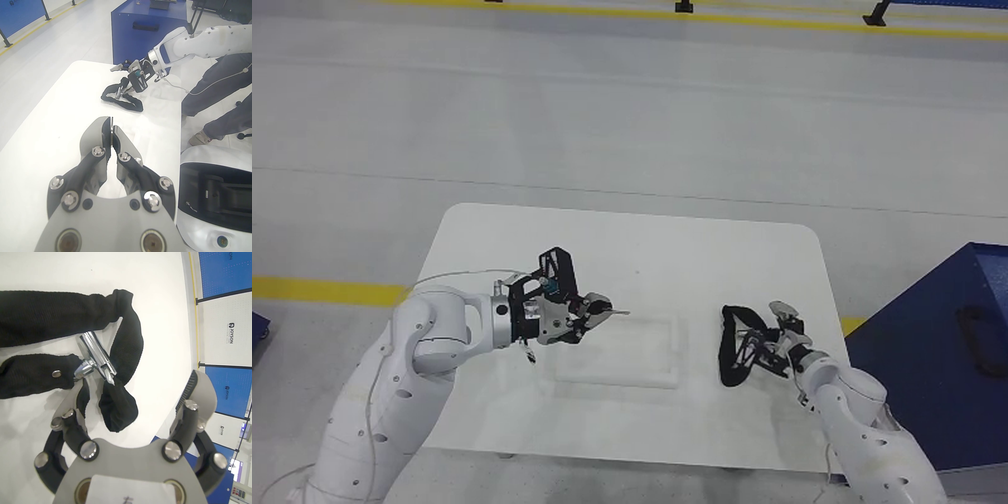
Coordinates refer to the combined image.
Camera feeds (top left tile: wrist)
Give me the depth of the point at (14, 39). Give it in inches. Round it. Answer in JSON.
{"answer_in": 82}
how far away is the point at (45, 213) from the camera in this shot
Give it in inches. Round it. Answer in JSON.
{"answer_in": 11}
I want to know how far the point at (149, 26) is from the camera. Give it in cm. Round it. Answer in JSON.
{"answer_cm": 59}
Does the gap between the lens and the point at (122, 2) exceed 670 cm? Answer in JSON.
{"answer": false}
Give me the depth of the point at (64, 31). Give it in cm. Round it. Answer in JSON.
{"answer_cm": 232}
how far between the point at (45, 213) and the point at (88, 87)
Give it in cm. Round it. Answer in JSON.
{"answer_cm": 49}
